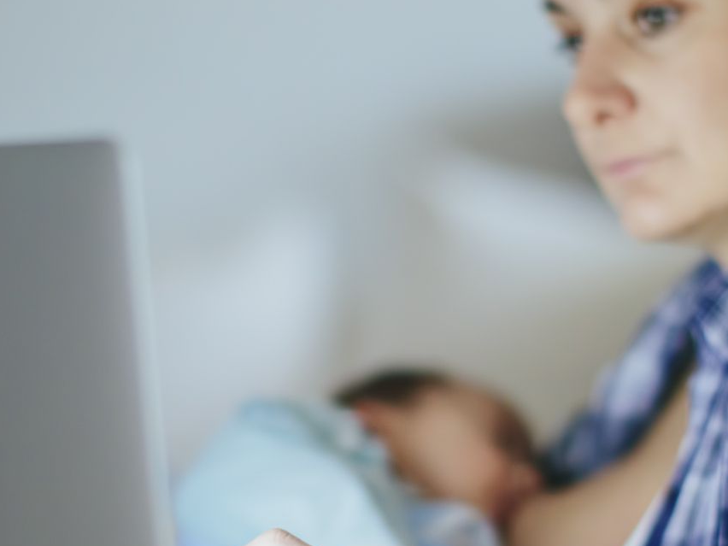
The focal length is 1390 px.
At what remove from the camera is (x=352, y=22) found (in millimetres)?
2373

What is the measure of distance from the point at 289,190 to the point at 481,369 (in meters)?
0.67

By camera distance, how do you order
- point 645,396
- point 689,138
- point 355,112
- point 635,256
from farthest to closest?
point 355,112
point 635,256
point 645,396
point 689,138

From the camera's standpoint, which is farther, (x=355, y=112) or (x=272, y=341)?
(x=355, y=112)

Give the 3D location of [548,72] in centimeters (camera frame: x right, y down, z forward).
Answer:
(31, -33, 232)

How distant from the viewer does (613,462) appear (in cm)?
146

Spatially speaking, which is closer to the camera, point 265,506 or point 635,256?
point 265,506

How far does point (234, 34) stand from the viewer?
2398mm

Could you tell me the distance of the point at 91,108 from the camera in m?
2.43

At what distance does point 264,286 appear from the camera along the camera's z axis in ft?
6.44

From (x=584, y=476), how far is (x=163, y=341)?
0.68 m

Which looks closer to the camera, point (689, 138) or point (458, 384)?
point (689, 138)

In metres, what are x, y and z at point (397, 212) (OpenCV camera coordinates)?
(0.06, -0.10, 2.29)

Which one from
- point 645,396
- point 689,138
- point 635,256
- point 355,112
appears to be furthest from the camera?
point 355,112

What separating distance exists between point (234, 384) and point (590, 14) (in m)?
0.85

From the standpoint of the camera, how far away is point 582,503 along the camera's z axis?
138cm

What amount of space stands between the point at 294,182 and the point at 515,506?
0.99m

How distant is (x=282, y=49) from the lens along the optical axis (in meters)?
2.39

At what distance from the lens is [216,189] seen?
7.86ft

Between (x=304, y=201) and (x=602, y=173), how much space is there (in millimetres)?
1157

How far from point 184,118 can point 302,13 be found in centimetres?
27

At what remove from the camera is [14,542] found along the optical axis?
55cm

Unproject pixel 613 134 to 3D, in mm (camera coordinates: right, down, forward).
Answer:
(220, -121, 1226)
